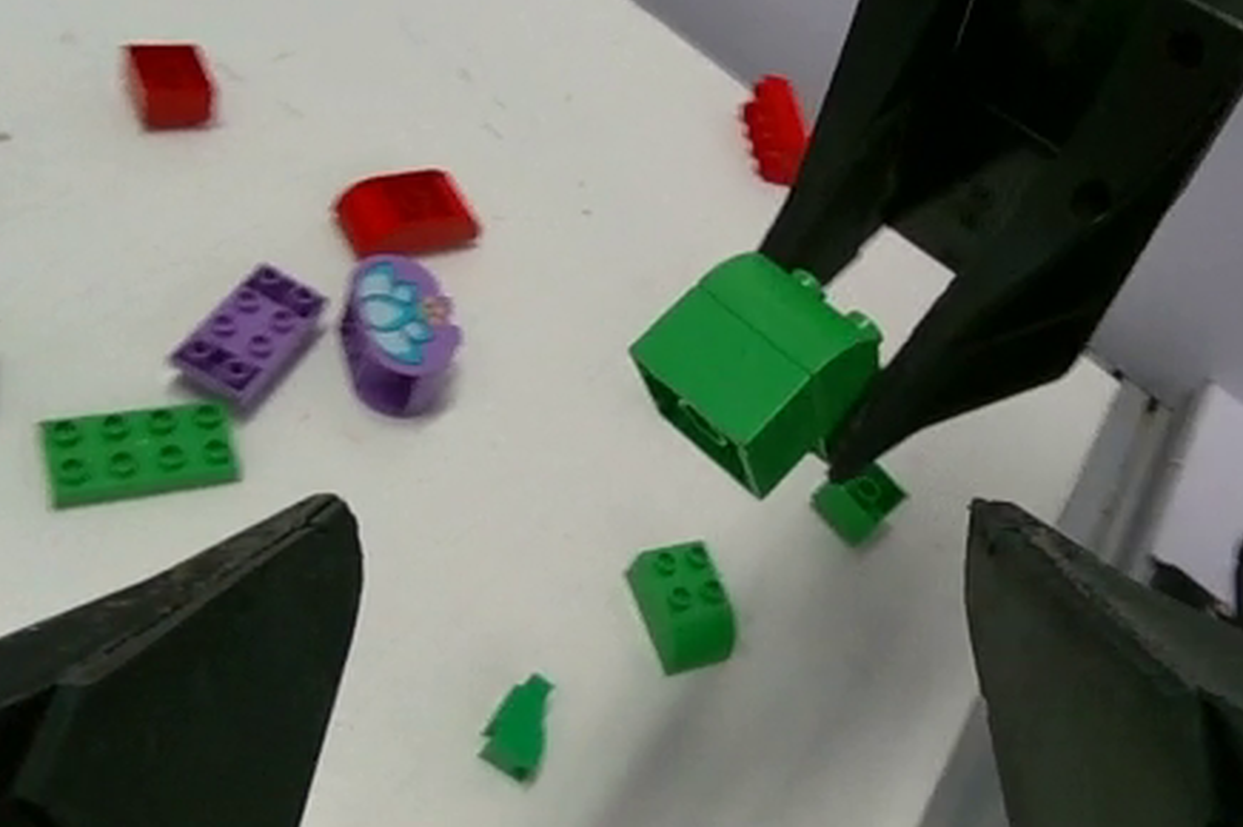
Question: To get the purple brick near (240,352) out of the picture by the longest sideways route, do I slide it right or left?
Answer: right

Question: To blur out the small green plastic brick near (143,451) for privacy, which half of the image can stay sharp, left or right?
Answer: right

